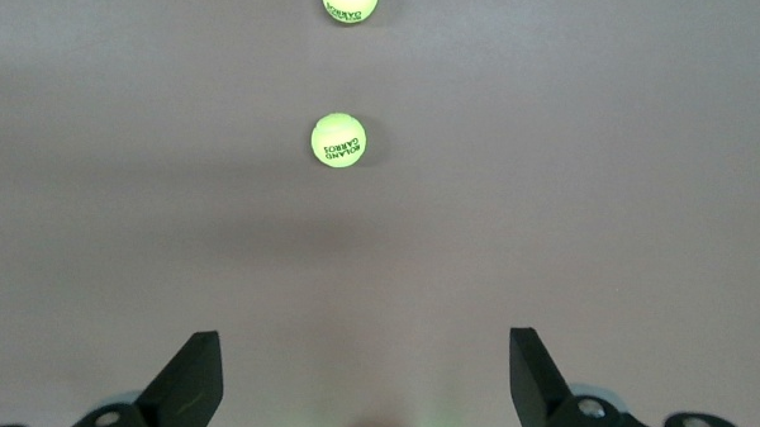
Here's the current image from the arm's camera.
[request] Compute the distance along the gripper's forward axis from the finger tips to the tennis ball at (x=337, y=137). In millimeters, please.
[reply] 431
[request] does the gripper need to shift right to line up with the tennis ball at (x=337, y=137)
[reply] no
